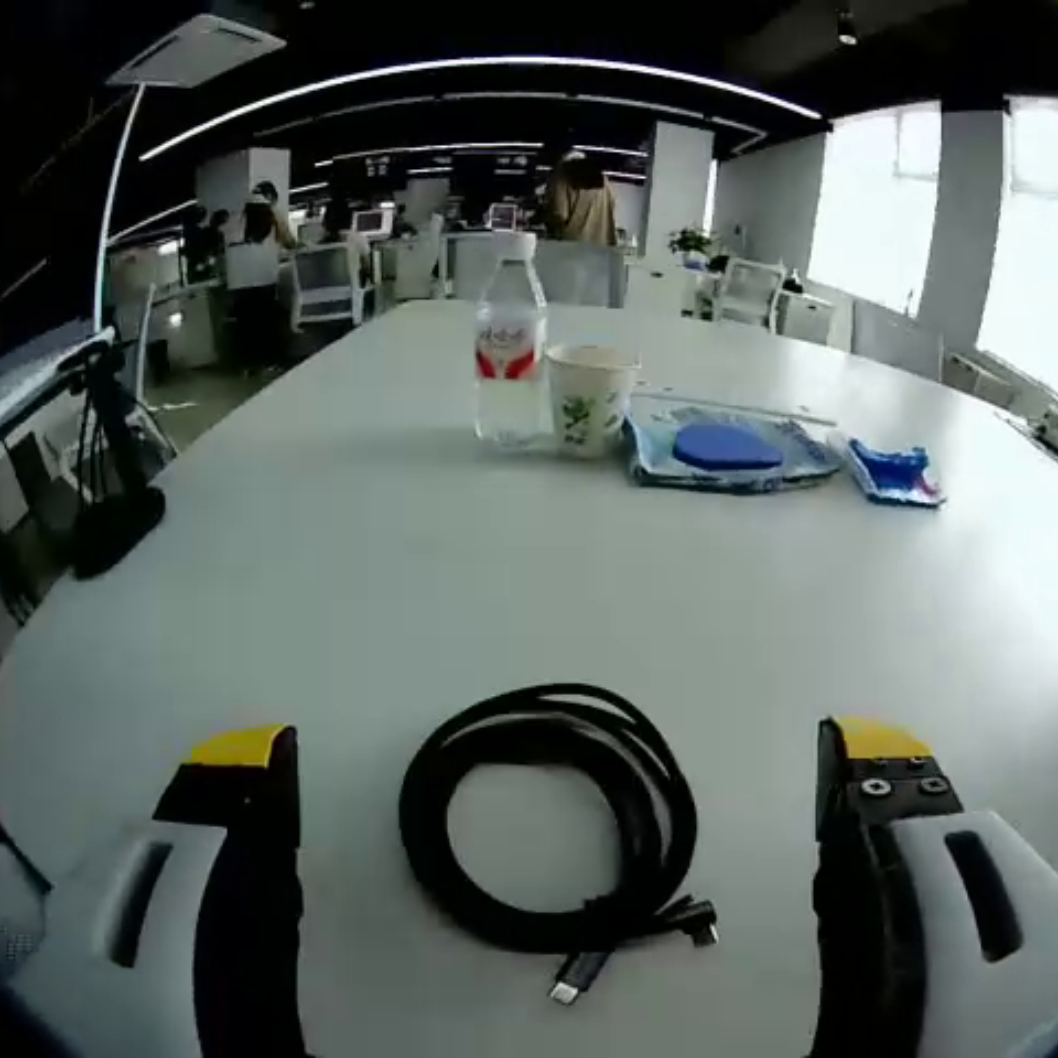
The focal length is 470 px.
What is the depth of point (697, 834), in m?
0.144
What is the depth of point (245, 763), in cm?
7.1
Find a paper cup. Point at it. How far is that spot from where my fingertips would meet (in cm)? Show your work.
Where the fingertips would meet: at (548, 704), depth ≈ 12.4 cm
Paper cup: at (591, 375), depth ≈ 33.0 cm
Forward = object depth - fingertip depth = 33.0 - 12.4 = 20.6 cm
Right of the fingertips ≈ 2.7 cm
Down from the fingertips ≈ -15.9 cm
Distance = √(forward² + right² + down²) = √(20.6² + 2.7² + (-15.9)²) = 26.2 cm
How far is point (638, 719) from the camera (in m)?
0.178
